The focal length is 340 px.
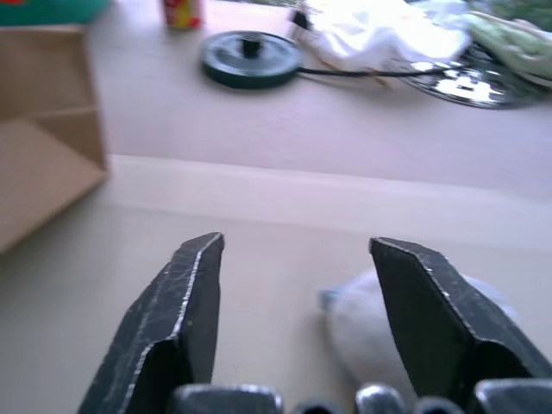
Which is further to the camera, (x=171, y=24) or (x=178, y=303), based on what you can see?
(x=171, y=24)

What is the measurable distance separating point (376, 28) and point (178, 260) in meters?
0.40

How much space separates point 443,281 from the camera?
0.227 feet

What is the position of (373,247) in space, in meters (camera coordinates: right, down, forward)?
(0.032, 0.012, 0.107)

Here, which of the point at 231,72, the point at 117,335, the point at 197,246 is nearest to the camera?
the point at 117,335

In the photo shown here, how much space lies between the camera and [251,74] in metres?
0.34

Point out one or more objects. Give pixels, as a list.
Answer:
- grey plush toy (379, 332)

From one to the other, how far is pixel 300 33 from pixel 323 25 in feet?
0.16

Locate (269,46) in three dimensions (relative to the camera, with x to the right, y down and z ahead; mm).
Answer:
(-3, -193, 397)

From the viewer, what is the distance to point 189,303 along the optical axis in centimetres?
6.3

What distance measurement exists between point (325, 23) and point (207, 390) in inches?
17.17

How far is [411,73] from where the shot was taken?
39.0 centimetres

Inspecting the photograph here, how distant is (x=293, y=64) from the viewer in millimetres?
377

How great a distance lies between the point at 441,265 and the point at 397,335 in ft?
0.07

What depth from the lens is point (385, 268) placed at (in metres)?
0.10

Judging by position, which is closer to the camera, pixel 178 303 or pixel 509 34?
pixel 178 303

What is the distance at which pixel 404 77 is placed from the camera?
387 mm

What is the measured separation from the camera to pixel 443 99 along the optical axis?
373 mm
